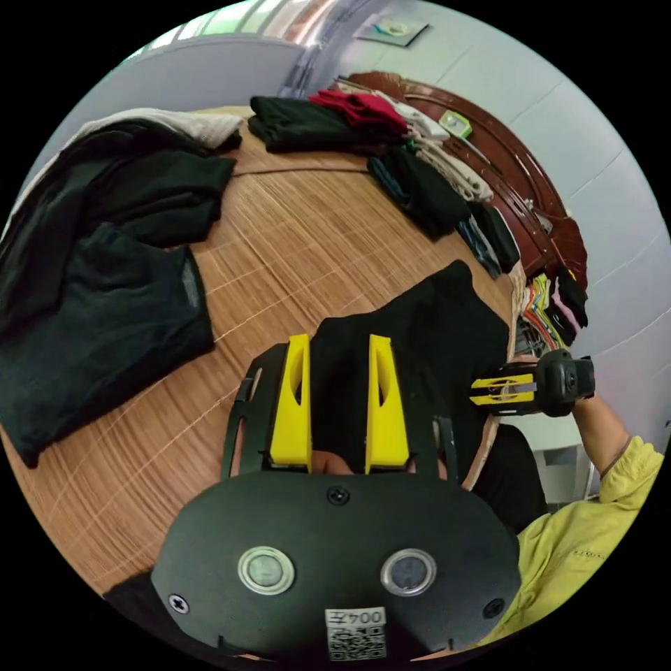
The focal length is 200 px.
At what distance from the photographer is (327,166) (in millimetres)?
465

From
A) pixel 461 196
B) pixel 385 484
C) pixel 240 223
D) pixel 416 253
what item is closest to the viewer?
pixel 385 484

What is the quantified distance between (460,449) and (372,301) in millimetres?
301

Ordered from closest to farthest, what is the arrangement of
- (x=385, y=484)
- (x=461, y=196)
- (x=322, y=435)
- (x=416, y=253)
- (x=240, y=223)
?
(x=385, y=484) → (x=322, y=435) → (x=240, y=223) → (x=416, y=253) → (x=461, y=196)

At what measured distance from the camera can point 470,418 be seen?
30.8cm

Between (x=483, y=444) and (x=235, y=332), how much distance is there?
0.521 metres

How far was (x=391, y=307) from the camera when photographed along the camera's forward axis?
0.991ft

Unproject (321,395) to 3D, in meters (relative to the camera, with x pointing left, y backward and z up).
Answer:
(0.018, -0.213, -0.060)

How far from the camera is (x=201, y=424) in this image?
175mm

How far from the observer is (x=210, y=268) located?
0.779ft

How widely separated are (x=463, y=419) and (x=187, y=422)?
420mm

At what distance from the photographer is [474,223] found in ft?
2.096

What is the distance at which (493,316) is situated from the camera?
1.467 ft

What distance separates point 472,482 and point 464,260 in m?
0.704

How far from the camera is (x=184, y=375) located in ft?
0.602

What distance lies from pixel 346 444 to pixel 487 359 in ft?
1.319

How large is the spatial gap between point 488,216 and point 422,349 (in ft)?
2.613

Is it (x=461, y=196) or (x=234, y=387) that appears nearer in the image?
(x=234, y=387)

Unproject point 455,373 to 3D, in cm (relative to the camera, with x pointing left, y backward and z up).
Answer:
(-22.3, -33.0, -6.0)

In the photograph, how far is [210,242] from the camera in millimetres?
249

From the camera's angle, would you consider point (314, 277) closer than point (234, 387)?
No

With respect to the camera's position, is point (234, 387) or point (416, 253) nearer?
point (234, 387)

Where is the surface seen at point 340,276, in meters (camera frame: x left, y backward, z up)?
(-0.005, -0.325, 0.111)
